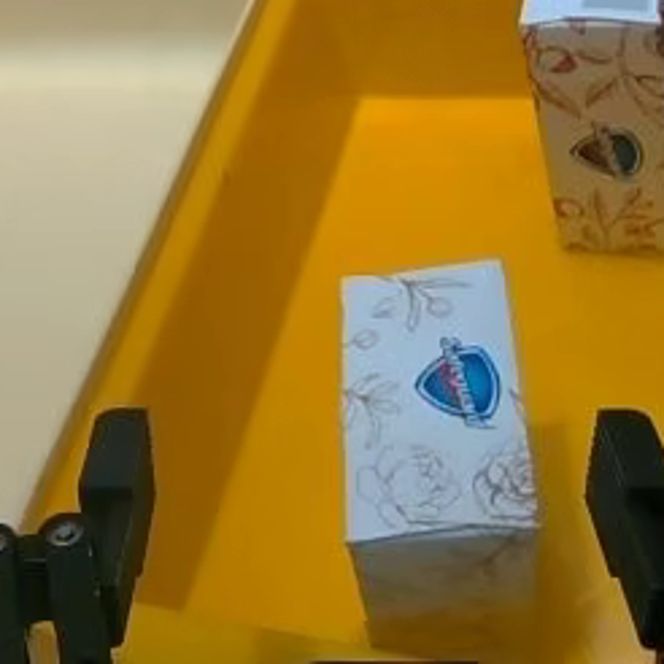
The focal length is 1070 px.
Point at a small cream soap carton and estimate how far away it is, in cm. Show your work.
Pixel: (433, 433)
Endpoints: (413, 275), (453, 613)
Size in the image = √((453 - 413)² + (613 - 275)²) = 340 px
Physical size ≈ 6.9 cm
Depth = focal length · physical size / size in the image = 1070 · 6.9 / 340 = 21.7 cm
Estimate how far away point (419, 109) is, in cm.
40.1
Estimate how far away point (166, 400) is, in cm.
28.5
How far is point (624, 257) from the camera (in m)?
0.333
